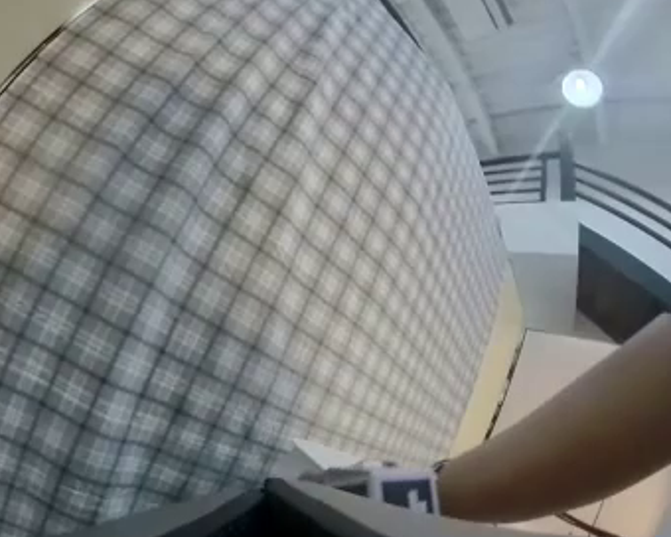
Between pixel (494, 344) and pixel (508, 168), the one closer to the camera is pixel (494, 344).
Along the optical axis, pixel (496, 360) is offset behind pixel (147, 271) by 1.354 metres.
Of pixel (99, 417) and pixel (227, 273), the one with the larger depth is pixel (227, 273).
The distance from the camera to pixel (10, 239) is 0.292 metres.
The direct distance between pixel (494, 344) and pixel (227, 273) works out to 1.689 metres.
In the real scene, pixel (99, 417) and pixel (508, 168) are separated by 4.194 metres, point to point.
